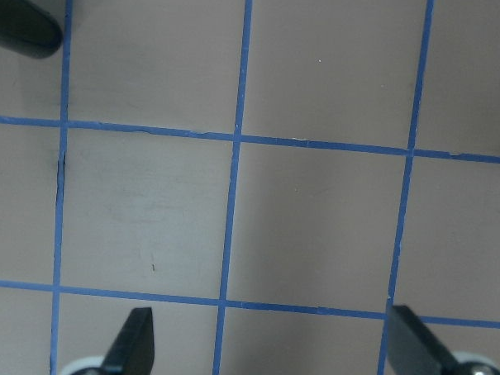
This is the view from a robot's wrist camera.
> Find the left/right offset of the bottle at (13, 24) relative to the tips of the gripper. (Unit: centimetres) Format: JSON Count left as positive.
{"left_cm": 25.5}
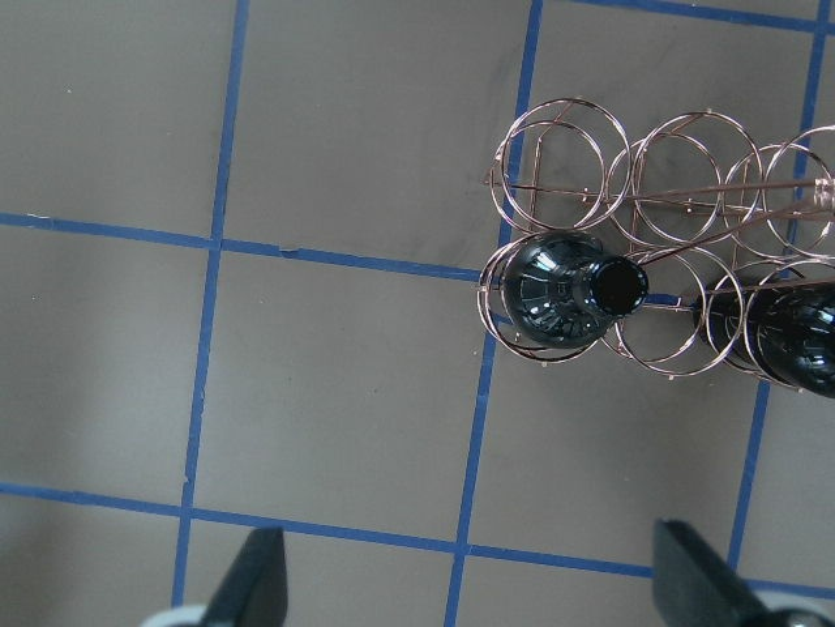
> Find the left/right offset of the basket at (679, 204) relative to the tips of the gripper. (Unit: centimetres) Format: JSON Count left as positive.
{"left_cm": -20.3}
